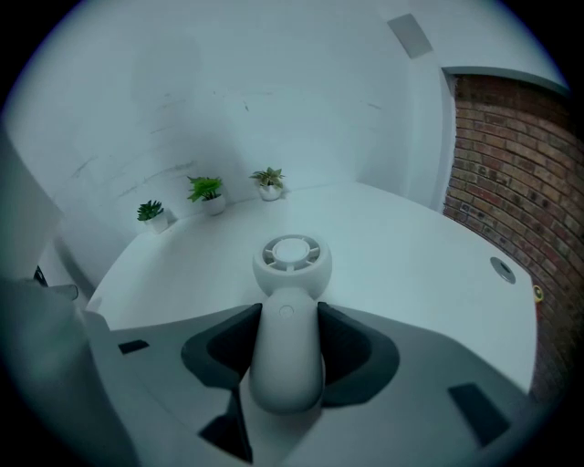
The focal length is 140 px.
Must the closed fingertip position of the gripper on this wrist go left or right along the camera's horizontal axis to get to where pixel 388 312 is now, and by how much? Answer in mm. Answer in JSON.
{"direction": "right", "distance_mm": 95}

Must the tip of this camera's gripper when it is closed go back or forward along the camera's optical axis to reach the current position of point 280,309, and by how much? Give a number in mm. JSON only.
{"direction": "back", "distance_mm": 21}

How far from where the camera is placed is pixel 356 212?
272mm

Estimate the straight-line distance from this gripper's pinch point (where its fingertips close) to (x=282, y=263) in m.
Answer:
0.032

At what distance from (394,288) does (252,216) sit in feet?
0.923

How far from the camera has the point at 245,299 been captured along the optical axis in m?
0.130

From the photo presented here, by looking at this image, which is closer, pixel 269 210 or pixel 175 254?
pixel 175 254

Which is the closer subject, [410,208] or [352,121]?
[410,208]

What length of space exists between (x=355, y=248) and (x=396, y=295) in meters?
0.079

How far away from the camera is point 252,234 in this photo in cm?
23.5

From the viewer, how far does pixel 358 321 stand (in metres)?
0.066

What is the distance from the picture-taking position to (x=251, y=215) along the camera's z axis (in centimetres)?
30.3

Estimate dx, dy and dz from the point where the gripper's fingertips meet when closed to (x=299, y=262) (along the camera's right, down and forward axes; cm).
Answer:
(1.3, -3.2, 0.2)

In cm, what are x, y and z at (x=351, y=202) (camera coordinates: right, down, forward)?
(14.8, -8.5, 32.2)

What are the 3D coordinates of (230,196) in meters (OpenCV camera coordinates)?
(-0.174, -0.112, 0.363)

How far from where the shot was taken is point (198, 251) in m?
0.208

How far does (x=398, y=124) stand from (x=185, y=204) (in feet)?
2.875

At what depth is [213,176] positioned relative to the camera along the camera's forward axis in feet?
1.052

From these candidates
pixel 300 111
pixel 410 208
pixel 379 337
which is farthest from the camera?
pixel 300 111

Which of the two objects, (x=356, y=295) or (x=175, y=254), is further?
(x=175, y=254)

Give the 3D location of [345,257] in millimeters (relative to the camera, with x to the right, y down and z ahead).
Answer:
(67, 27, 166)

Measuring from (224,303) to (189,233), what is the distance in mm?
226

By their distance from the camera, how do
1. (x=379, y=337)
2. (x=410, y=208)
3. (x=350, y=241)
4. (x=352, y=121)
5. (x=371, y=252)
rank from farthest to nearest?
(x=352, y=121), (x=410, y=208), (x=350, y=241), (x=371, y=252), (x=379, y=337)

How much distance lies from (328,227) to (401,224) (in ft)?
0.468

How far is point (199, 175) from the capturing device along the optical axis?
1.002 ft

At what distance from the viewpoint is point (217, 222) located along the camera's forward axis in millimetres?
294

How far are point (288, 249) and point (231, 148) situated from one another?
341 mm
